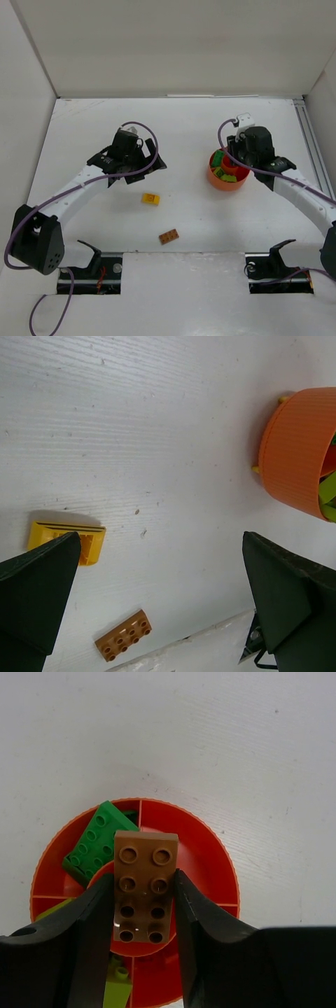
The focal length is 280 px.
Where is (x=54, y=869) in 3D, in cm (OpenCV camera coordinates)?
(-8.9, 2.3, 21.2)

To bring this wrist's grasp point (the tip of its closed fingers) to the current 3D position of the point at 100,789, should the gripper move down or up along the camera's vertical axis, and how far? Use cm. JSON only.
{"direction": "up", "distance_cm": 7.5}

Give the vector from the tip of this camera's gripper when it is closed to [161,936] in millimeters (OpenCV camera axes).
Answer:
(9, 33, 2)

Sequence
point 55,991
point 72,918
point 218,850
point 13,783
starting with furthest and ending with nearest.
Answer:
1. point 13,783
2. point 218,850
3. point 72,918
4. point 55,991

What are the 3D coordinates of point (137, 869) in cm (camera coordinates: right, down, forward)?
(-1.6, 1.5, 13.8)

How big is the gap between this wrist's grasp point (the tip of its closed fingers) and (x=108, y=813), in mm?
63

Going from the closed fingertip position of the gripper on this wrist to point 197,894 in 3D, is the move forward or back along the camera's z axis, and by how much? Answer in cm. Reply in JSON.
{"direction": "back", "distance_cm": 4.1}

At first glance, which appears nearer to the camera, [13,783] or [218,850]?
[218,850]

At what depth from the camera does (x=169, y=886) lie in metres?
0.14

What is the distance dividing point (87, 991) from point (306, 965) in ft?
0.24

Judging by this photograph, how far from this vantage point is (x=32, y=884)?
187 millimetres

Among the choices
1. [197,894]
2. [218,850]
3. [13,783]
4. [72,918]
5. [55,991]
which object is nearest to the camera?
[55,991]

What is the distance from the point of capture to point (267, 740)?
31.5 cm

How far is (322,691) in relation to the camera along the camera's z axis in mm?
327

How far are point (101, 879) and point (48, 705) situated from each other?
261 mm

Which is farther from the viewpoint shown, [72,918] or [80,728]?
[80,728]

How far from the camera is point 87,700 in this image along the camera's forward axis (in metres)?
0.30

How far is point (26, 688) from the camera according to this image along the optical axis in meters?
0.30

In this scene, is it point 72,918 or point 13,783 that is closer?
point 72,918

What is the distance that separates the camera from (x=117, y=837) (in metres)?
0.13

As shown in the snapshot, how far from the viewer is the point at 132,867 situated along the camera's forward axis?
0.14 meters

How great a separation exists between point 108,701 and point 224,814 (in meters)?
0.18

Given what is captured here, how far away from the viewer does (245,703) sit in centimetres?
31.8

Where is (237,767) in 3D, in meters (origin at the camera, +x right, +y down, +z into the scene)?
(0.077, -0.081, 0.309)

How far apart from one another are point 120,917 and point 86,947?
6.1cm

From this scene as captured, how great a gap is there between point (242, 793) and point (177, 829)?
11.6cm

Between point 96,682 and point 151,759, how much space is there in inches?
4.29
